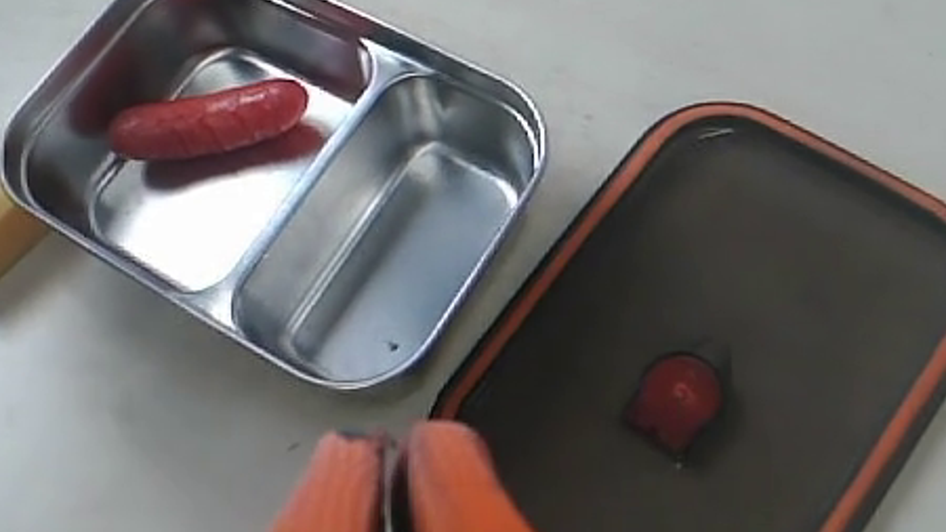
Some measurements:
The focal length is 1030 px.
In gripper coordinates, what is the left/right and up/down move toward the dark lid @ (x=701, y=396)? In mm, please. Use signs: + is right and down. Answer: [119, 128]
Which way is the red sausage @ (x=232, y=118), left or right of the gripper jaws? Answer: left
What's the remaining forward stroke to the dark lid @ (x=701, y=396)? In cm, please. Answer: 24.9
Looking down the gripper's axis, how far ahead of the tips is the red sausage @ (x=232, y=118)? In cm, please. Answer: 37.0
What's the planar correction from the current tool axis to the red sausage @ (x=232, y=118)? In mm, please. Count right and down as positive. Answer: [-74, 49]
